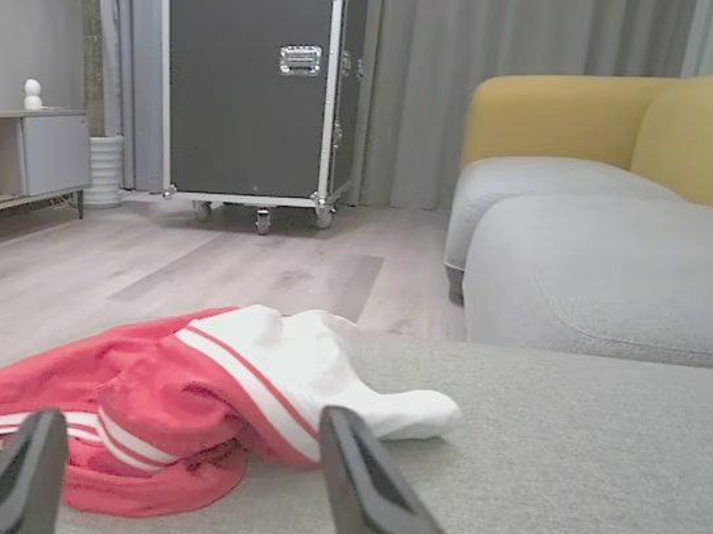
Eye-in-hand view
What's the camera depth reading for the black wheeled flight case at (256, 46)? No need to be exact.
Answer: Depth: 2.7 m.
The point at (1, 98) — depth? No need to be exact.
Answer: It's about 2.8 m away.
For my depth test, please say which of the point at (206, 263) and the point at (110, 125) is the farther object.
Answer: The point at (110, 125) is deeper.
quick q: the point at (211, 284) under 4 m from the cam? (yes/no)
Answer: Yes.
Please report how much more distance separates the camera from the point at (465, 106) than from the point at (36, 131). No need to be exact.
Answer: Around 1.2 m deeper.
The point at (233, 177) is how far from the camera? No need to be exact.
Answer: About 2.8 m from the camera.
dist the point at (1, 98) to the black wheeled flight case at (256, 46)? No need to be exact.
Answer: Just about 1.2 m.
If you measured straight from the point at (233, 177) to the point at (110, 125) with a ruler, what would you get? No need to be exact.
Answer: Just about 1.2 m.
